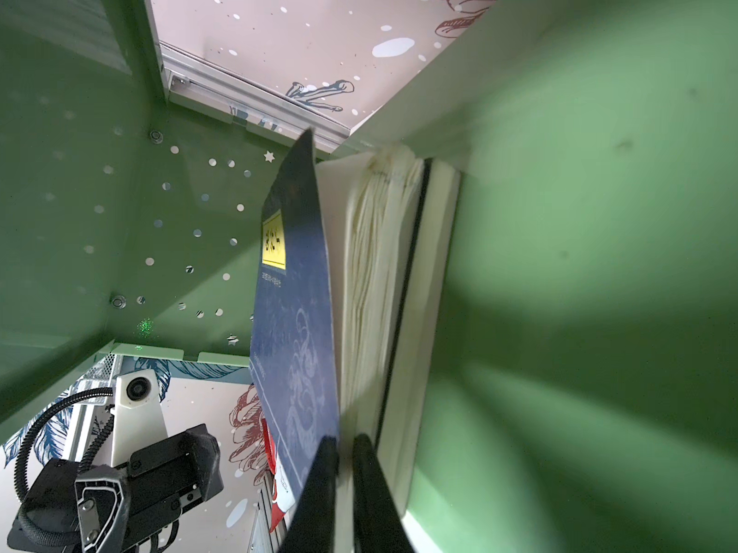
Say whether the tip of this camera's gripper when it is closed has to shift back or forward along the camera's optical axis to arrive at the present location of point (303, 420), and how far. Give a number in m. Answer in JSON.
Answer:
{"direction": "forward", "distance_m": 0.029}

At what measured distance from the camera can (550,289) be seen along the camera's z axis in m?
0.09

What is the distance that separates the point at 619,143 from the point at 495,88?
5.5 cm

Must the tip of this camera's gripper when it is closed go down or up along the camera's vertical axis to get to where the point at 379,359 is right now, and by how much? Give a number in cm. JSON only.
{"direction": "up", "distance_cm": 2.3}

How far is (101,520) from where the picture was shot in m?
0.24

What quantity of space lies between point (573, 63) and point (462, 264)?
0.06 m

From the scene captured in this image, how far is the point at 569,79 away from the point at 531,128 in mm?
14

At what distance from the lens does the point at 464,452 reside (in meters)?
0.11

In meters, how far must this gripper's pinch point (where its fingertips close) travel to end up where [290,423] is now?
0.05

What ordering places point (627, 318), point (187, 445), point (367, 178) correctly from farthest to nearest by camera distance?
point (187, 445) → point (367, 178) → point (627, 318)

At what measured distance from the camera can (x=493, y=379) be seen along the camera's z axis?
0.10 m

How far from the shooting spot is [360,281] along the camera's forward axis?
99mm

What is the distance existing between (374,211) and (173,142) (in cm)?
23.5

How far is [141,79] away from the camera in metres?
0.20

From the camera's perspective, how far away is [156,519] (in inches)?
10.49

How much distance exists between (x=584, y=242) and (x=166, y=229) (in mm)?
277

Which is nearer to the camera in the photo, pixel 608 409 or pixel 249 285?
pixel 608 409

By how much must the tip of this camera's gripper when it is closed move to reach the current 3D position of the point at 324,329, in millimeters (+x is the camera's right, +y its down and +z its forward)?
(-6, -33, 9)

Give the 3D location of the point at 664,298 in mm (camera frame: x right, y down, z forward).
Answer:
(59, 4, 68)

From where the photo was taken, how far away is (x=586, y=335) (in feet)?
0.26

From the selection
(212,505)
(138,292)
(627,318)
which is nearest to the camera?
(627,318)

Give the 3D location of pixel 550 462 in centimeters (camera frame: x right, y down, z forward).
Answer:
(4.6, 4.5, 8.5)

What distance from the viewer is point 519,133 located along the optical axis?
0.10 metres

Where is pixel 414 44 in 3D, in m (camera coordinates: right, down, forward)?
(0.057, -0.277, 0.401)

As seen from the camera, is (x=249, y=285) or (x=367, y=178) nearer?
(x=367, y=178)

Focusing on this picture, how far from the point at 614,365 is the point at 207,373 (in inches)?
27.49

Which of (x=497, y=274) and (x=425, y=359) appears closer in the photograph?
(x=497, y=274)
